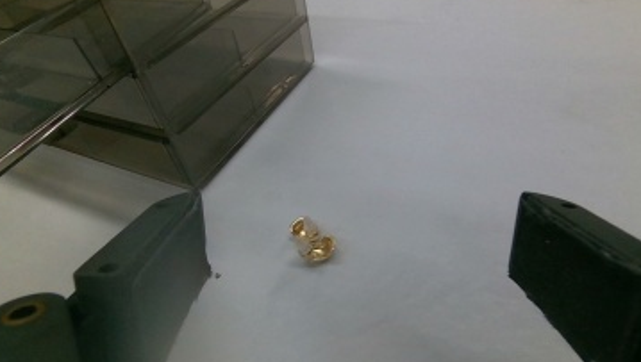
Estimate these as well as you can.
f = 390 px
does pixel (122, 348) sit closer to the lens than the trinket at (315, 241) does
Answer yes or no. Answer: yes
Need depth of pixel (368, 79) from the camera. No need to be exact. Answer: Maybe 25 cm.
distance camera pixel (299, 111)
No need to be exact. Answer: About 24 cm.
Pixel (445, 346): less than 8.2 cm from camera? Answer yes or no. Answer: no
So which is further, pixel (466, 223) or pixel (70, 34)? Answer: Pixel (466, 223) is the farther one.
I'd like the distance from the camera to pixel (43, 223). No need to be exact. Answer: About 20 cm.
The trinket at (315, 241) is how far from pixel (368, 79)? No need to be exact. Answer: Looks like 13 cm.
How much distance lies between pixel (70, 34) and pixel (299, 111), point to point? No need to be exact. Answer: 13 cm or so.
